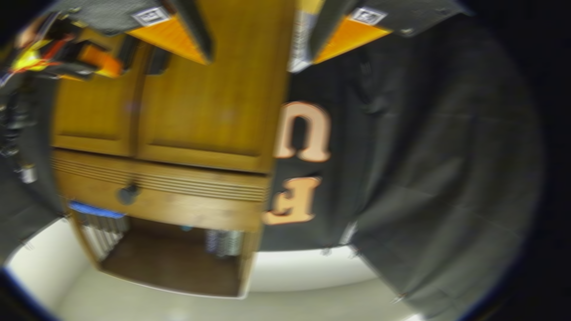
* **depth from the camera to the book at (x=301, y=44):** 446 millimetres
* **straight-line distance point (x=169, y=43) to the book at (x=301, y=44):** 476 millimetres
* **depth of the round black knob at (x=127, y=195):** 245 millimetres
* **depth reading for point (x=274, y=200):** 891 millimetres
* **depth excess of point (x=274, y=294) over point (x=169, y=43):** 1593 millimetres
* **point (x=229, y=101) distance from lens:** 297 millimetres
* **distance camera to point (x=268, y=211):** 893 millimetres
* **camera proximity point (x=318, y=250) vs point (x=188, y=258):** point (x=188, y=258)
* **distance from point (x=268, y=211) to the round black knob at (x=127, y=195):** 708 millimetres
